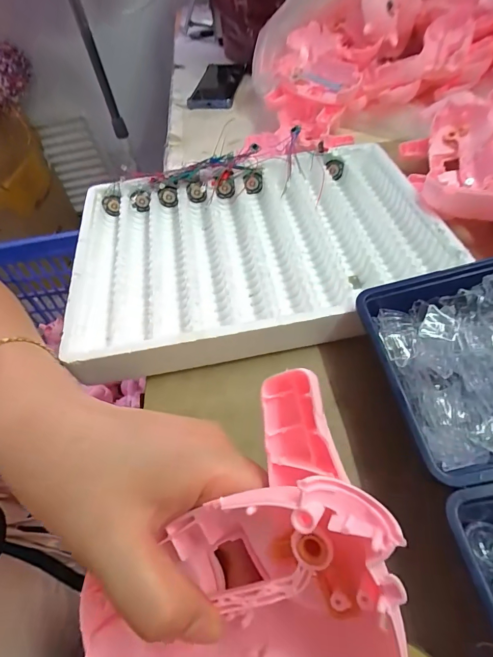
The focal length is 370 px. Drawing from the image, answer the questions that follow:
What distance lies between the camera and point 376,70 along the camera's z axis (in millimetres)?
567

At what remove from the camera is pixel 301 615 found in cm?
12.4

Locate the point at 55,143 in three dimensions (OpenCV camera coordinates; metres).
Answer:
(-0.716, -0.697, 1.387)

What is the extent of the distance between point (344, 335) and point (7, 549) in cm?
28.1

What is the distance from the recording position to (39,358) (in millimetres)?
196

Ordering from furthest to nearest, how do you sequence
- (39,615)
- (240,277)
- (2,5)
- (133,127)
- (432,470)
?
1. (133,127)
2. (2,5)
3. (240,277)
4. (39,615)
5. (432,470)

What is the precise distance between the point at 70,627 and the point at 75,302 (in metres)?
0.24

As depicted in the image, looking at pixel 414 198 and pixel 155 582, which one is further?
pixel 414 198

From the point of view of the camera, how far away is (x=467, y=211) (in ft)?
1.12

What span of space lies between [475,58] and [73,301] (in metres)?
0.60

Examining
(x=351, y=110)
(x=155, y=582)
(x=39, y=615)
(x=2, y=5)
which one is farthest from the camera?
(x=2, y=5)

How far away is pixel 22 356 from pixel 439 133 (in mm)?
488

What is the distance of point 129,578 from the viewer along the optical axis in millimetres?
117

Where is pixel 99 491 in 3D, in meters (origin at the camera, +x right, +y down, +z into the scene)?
(-0.050, 0.056, 0.127)

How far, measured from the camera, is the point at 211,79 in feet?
2.70

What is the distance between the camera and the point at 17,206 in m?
1.16

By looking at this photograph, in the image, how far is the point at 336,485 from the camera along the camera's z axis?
0.11m

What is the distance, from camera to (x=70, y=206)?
61.91 inches

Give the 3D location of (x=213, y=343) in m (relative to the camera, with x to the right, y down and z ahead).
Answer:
(-0.026, 0.012, 0.287)

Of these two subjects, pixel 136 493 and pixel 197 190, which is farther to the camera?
pixel 197 190

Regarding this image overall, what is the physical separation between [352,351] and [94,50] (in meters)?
1.19

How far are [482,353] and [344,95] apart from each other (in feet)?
1.36

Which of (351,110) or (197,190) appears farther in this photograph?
(351,110)
